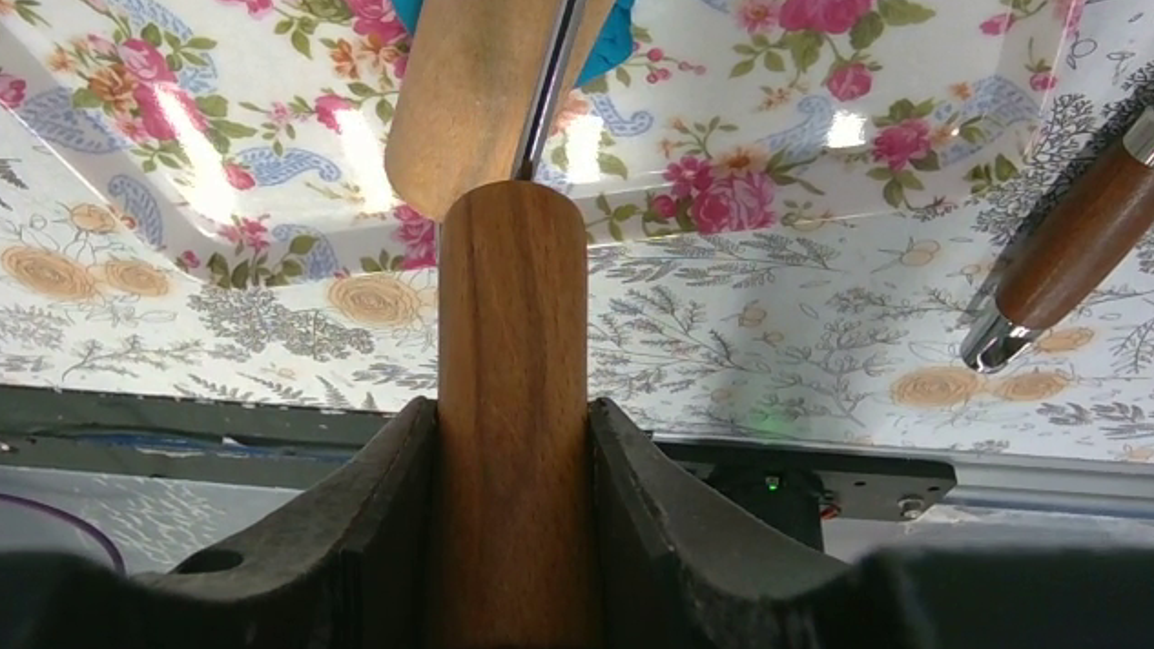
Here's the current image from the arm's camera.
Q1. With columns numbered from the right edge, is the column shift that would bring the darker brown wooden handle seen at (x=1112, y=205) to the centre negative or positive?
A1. Positive.

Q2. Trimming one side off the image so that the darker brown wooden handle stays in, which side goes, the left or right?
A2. Left.

